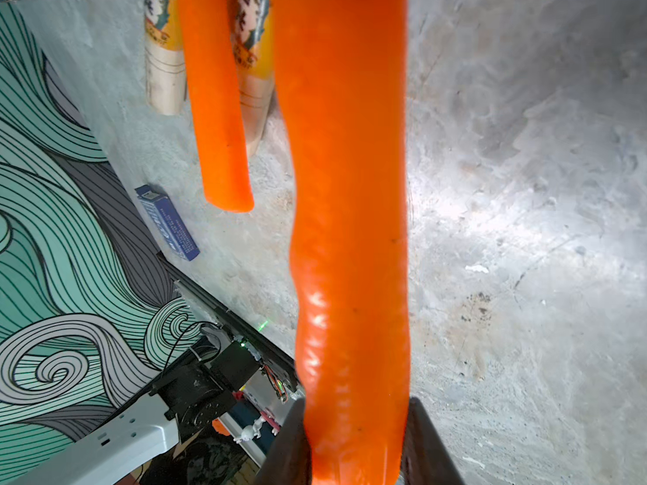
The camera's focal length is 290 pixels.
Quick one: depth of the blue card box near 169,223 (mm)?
426 millimetres
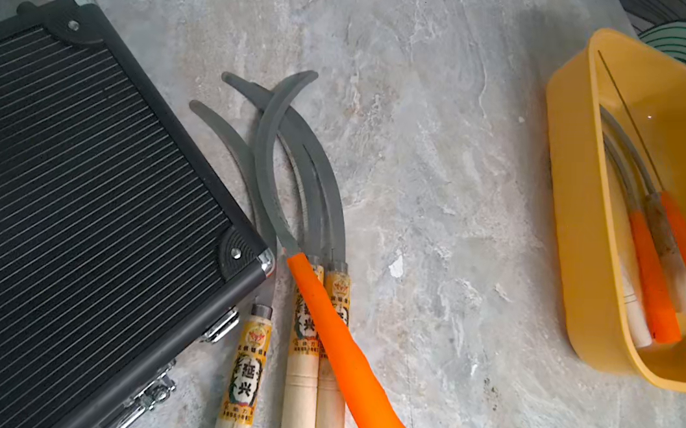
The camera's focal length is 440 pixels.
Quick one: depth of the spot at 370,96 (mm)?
428 millimetres
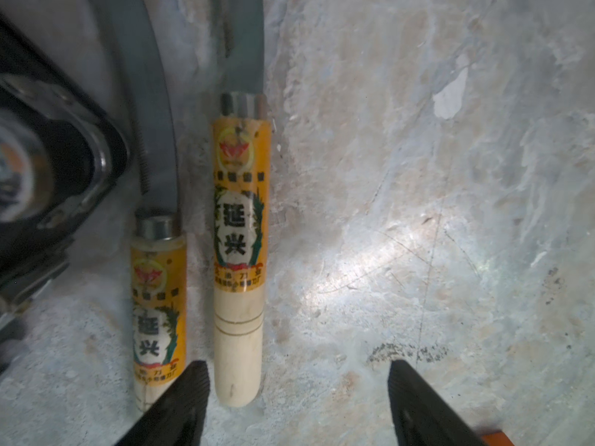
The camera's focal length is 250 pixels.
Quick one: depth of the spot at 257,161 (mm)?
92 millimetres
